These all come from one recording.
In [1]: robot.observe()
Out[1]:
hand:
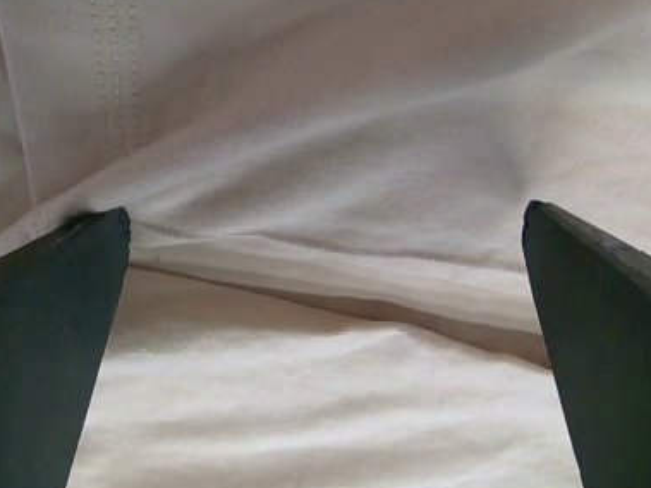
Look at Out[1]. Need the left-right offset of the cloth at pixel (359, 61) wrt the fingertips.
right: 0.3 inches
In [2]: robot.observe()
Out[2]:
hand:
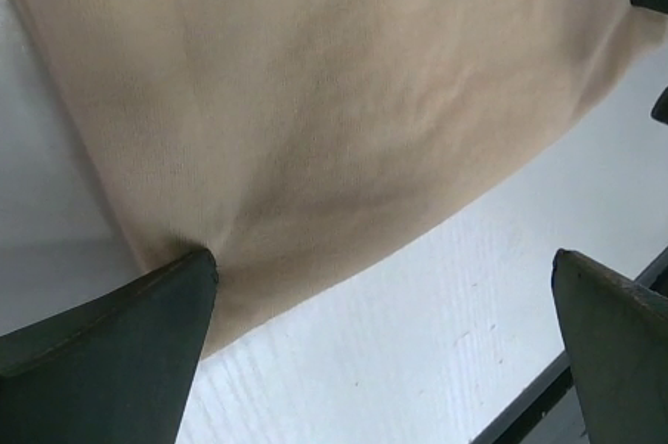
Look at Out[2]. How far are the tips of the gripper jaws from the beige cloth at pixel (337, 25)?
2.5 inches
